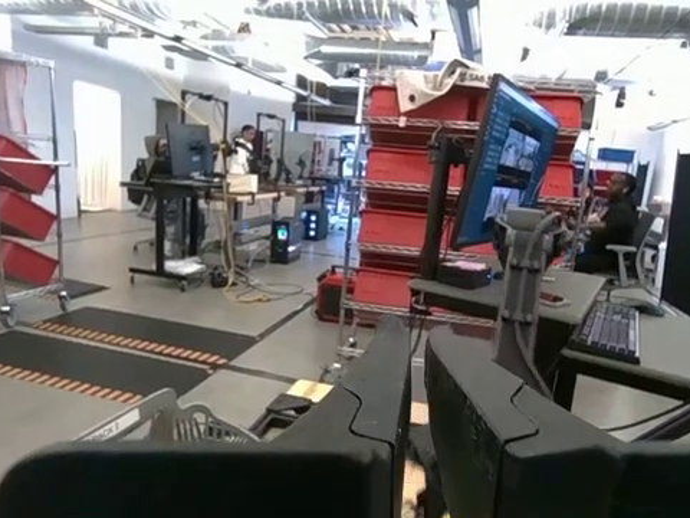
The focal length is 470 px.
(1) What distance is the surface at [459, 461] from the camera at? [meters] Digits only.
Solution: 0.080
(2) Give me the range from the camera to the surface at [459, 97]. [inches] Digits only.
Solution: 93.8
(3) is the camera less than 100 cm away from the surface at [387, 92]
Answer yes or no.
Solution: No
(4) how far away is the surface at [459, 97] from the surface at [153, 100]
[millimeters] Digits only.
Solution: 4637
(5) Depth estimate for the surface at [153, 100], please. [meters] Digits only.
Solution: 5.833
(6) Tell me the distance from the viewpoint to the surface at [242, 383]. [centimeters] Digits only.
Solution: 262.6
